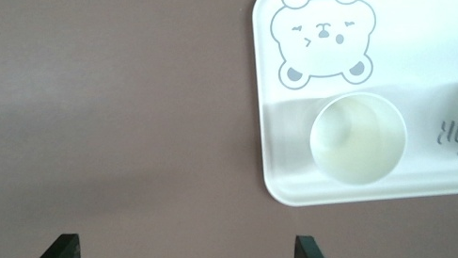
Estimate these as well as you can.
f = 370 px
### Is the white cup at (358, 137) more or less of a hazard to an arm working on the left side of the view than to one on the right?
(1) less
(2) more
1

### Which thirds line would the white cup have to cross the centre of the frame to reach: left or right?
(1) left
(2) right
1

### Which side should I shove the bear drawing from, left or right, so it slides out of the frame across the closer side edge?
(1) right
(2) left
2

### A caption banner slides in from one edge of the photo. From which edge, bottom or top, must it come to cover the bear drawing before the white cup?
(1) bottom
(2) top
2

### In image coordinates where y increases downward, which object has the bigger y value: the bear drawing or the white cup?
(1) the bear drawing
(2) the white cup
2

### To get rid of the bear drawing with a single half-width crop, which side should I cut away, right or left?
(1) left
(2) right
2

